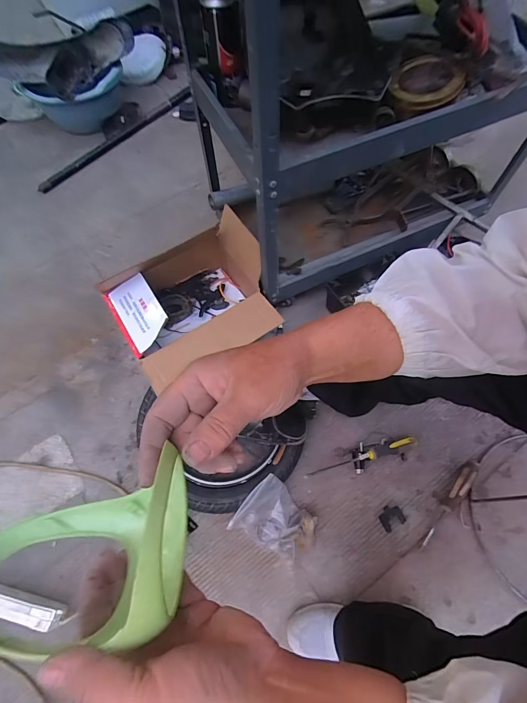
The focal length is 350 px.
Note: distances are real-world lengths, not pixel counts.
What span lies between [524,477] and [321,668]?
29.37 inches

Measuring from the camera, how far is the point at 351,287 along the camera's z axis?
2.986 ft

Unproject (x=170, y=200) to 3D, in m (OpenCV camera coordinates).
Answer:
(-0.308, -0.499, 1.144)

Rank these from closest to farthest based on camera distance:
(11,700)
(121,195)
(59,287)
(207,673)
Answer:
(207,673)
(11,700)
(59,287)
(121,195)

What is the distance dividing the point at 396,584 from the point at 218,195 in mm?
960

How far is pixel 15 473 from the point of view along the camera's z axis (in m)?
0.78

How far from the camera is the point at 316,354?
0.889 ft

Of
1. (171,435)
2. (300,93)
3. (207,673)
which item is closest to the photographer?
(207,673)

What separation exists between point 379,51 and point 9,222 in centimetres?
118.4

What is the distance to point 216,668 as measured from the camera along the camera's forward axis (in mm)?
183

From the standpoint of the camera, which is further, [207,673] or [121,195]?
[121,195]

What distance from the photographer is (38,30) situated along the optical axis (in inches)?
54.57

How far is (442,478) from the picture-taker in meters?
0.75

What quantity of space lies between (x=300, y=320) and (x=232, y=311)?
0.738 feet

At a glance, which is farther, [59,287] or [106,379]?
[59,287]

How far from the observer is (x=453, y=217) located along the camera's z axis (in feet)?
2.87

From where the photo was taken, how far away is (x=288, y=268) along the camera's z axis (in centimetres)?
90.8

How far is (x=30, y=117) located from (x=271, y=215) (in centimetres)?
126.1

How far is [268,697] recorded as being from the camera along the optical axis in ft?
0.60

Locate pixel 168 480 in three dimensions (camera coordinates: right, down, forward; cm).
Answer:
(-6.5, 8.8, 23.6)

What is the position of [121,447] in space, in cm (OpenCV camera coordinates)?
(-32.8, 22.3, 80.4)

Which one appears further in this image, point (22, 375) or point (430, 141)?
point (22, 375)

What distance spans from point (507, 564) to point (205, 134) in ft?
3.59
